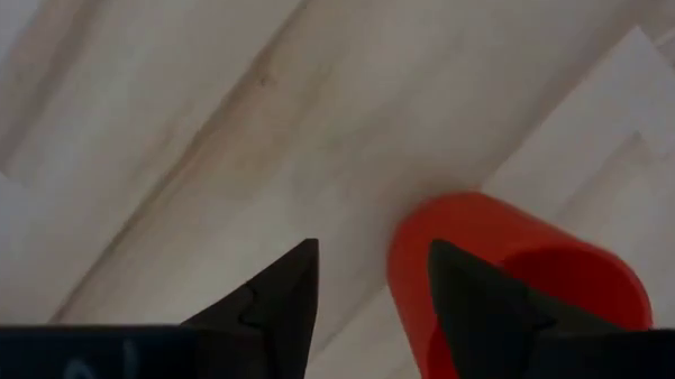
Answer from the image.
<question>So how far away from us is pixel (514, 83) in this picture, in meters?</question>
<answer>That's 0.196 m.</answer>
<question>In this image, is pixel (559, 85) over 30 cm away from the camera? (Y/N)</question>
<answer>N</answer>
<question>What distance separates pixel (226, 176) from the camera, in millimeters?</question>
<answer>It's roughly 199 mm from the lens.</answer>
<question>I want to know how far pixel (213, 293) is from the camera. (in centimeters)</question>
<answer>Its depth is about 21.5 cm.</answer>
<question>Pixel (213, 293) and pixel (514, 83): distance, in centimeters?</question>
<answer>Looks like 20.8 cm.</answer>
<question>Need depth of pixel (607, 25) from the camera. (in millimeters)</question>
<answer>Pixel (607, 25) sits about 191 mm away.</answer>
